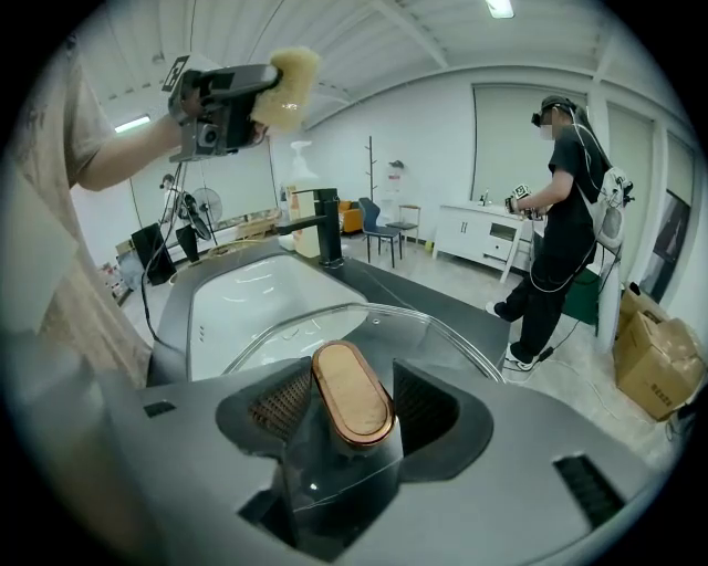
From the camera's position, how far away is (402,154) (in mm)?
2288

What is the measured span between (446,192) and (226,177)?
466.4cm

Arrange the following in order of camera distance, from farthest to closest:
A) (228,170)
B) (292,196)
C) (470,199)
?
(228,170), (470,199), (292,196)

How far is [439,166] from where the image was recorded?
6.542ft

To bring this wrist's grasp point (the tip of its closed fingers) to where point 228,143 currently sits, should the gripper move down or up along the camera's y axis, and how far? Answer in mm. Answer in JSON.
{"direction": "up", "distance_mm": 240}

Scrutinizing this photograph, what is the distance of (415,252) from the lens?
2363 millimetres

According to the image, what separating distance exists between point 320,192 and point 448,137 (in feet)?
8.718

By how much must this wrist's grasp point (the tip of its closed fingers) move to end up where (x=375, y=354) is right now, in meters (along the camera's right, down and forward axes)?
(0.034, 0.038, 0.088)

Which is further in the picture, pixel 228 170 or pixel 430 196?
pixel 228 170

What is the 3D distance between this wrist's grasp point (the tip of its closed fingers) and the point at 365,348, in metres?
0.104

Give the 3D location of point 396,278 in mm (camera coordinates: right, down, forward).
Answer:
(91, -4, 346)

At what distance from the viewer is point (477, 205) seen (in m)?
1.699

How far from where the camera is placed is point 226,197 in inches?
126.46

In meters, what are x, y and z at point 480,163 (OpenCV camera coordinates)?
(1.693, -1.560, 1.638)

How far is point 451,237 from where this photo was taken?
1856 millimetres

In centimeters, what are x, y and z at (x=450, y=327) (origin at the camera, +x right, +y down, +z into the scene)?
(14.2, 7.0, 22.0)

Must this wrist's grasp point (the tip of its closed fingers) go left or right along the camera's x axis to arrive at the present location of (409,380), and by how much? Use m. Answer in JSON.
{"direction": "right", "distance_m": 0.039}

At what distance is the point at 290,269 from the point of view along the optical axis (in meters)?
0.461

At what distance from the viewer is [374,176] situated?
109.63 inches

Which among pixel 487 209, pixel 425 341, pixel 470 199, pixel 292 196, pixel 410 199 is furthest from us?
pixel 410 199

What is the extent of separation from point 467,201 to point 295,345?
8.709 feet

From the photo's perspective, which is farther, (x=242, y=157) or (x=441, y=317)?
(x=242, y=157)

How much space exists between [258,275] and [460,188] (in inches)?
103.08

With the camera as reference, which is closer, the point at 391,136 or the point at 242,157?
the point at 391,136

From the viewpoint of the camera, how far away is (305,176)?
0.368 meters

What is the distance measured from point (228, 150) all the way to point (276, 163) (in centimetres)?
484.8

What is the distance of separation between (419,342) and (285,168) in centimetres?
506.0
